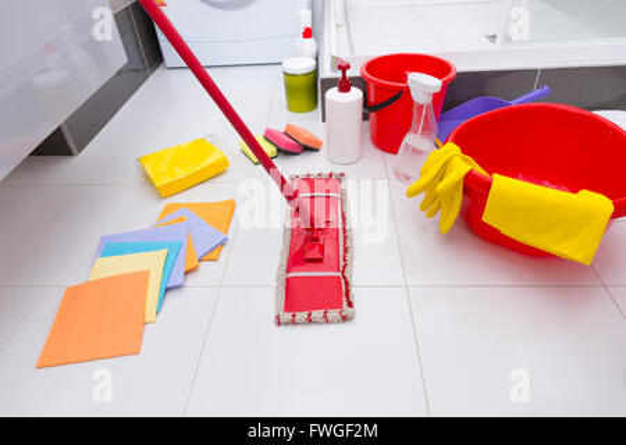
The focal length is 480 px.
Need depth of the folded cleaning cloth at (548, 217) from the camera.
69.2 centimeters
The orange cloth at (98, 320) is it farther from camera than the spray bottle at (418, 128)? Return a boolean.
False
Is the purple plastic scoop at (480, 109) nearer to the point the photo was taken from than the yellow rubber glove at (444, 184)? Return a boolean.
False
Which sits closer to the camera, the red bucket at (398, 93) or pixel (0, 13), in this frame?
Pixel (0, 13)
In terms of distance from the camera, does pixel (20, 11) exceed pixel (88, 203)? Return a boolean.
False
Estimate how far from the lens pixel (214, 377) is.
69.4 centimeters
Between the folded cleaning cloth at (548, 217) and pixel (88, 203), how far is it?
87.7 centimeters
